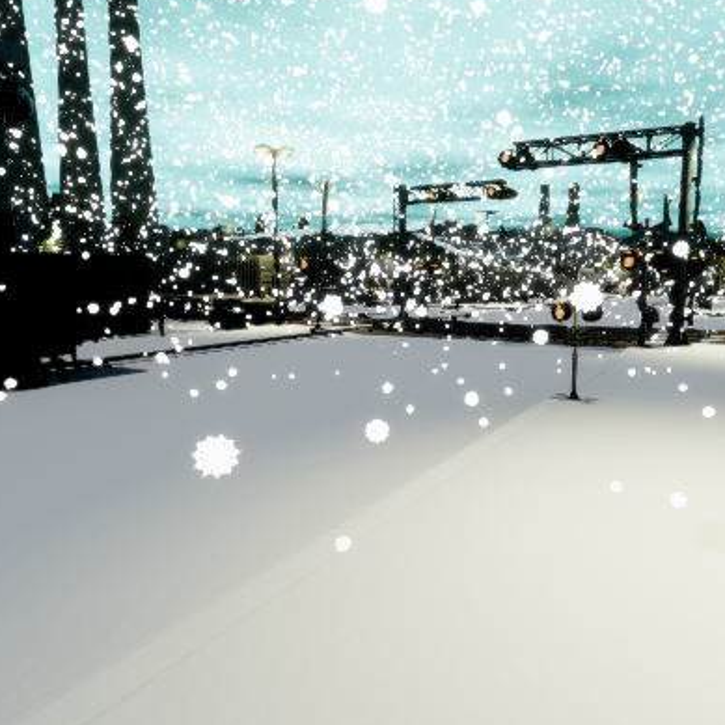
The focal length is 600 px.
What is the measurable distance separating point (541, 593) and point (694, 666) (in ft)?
4.25

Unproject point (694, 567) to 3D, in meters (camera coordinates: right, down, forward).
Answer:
(3.07, 1.90, 5.17)

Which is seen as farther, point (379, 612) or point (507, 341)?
point (507, 341)

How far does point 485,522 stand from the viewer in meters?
6.40

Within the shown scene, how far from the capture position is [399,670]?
405 cm

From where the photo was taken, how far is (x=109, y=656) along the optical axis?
488 centimetres

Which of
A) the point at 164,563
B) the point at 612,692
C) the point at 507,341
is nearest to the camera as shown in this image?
the point at 612,692

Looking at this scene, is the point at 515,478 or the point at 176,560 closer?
the point at 176,560

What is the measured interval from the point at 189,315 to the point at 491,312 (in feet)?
87.0

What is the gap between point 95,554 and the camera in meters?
6.71

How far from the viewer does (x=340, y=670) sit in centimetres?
408

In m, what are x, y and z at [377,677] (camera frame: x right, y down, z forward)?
(0.12, 2.09, 3.98)

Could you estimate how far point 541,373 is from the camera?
18291mm

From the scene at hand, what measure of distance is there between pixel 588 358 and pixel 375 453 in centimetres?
1436

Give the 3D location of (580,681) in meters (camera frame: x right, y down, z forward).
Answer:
(1.45, 2.11, 3.79)

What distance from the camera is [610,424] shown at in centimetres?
1062

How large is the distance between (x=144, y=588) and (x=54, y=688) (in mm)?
1392

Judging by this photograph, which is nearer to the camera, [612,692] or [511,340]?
[612,692]

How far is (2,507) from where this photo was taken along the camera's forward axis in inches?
324

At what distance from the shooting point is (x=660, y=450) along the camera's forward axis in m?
8.87

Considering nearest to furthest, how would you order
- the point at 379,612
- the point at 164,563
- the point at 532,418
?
the point at 379,612 < the point at 164,563 < the point at 532,418

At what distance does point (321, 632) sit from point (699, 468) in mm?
6124

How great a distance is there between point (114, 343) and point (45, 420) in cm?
1333
